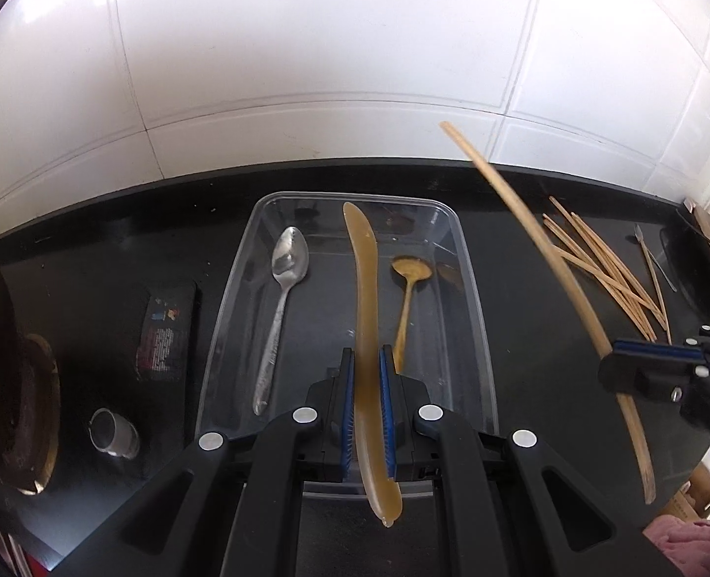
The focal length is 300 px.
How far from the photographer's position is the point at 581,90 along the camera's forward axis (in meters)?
0.255

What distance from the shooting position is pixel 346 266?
1.061 feet

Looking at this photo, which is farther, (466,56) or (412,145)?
(412,145)

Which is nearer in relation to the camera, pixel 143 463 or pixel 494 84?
pixel 143 463

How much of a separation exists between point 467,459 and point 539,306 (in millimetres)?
313

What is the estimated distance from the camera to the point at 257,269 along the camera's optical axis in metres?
0.290

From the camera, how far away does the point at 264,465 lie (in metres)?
0.061

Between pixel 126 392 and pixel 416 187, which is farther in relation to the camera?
pixel 416 187

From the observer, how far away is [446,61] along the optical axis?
0.243 m

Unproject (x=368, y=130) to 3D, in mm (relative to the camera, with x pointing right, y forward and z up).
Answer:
(14, 312, 179)

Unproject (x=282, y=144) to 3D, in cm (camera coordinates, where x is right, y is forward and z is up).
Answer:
(-8.3, 31.1, 16.3)

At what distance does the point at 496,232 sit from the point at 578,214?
212 mm

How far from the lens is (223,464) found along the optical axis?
63 mm

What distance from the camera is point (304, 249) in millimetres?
304

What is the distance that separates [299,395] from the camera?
0.248 m

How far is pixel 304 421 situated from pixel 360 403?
0.040 meters

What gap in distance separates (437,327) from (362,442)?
19.9 cm
